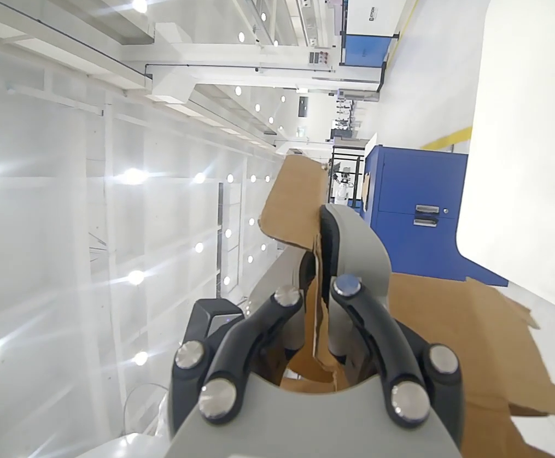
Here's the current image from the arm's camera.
Question: The spot at column 182, row 110 — depth? Round it.
Answer: 462 cm

Question: What is the distance between the camera and the spot at column 384, row 315? Round it.
Answer: 8 cm

Question: Camera distance of the spot at column 168, row 21? Round it.
Answer: 384 cm

Question: Find which of the spot at column 56, row 340 and the spot at column 447, row 447 lies farther from the camera.
Answer: the spot at column 56, row 340

